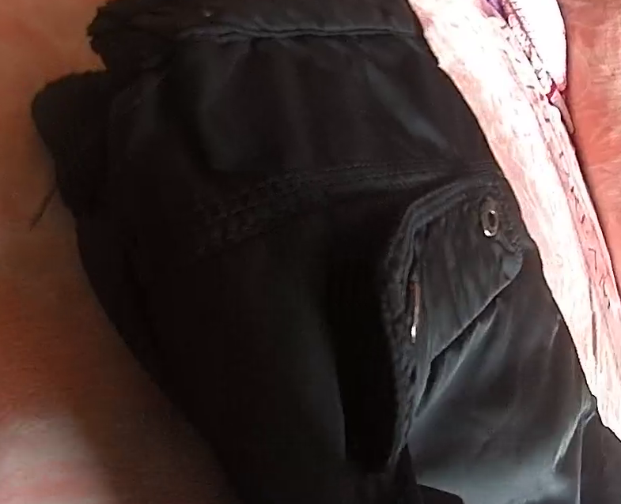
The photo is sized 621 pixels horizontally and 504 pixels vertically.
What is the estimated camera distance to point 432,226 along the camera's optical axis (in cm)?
13.1

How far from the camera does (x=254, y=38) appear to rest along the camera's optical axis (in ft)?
0.39

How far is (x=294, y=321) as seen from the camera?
3.81 inches

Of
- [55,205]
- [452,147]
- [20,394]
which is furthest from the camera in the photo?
[452,147]

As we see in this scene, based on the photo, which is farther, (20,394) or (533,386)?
(533,386)

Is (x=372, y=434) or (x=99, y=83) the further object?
(x=99, y=83)

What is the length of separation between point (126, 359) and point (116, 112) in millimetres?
58

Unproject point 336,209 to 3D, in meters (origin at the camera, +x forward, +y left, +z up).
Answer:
(0.113, -0.006, 0.010)

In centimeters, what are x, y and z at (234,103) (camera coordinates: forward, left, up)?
(11.0, 1.8, 3.5)

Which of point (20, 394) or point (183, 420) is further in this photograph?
point (183, 420)

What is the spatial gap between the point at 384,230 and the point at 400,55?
76mm

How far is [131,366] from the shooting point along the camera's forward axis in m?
0.11

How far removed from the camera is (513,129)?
0.41 metres

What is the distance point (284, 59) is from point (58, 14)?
0.245 feet

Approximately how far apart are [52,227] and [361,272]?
75mm

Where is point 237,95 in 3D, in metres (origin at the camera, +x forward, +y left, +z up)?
(0.111, 0.018, 0.038)

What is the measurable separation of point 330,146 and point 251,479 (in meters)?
0.08

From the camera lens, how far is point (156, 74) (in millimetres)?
105

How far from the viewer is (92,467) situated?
94mm

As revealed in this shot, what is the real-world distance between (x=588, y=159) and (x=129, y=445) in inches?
27.05

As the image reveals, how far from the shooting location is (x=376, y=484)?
0.300 ft

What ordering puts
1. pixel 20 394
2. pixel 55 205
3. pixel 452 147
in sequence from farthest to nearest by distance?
pixel 452 147 → pixel 55 205 → pixel 20 394

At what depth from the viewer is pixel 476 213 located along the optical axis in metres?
0.15
